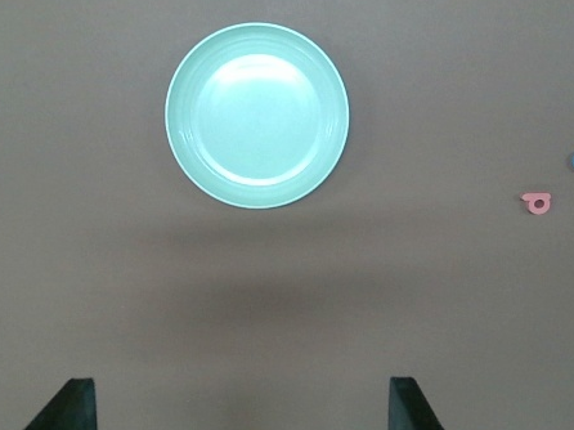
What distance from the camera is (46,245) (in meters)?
0.584

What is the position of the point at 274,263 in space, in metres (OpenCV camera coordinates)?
(-0.015, 0.057, 0.591)

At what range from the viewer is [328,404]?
0.633m

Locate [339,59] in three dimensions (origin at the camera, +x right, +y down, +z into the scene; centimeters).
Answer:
(5.7, -17.0, 54.2)

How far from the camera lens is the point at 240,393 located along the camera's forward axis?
628mm

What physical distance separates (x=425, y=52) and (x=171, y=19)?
278 mm

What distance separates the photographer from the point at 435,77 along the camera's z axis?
54.8 centimetres

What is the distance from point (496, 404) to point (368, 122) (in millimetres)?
389

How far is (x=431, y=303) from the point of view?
1.984ft

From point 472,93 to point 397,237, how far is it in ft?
0.597

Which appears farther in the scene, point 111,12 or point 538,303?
point 538,303

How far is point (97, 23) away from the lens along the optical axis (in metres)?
0.530

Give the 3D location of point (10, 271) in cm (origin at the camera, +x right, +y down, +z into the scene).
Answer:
(-33.2, 6.7, 59.0)

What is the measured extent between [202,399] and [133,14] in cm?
46.4

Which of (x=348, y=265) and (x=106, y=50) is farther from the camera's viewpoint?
(x=348, y=265)

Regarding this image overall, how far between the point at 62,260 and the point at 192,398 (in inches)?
9.21

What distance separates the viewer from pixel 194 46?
1.681ft

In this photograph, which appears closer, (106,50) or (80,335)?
(106,50)

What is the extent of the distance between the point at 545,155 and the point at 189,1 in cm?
43.1

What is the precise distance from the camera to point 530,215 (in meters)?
0.583

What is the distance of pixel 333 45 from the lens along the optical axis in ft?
1.767
